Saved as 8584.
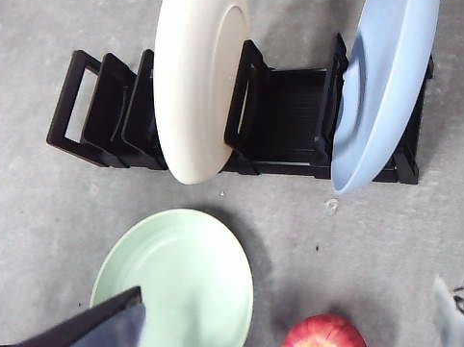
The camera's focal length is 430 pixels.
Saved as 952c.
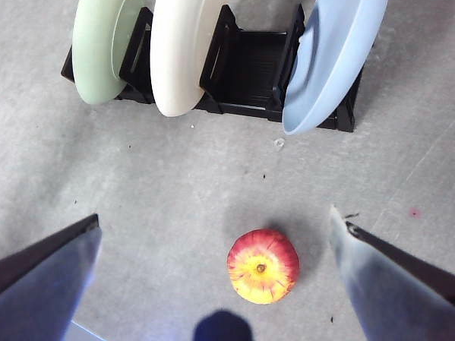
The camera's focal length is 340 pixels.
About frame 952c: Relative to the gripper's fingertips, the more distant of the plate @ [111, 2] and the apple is the plate.
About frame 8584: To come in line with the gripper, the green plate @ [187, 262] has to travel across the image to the right.
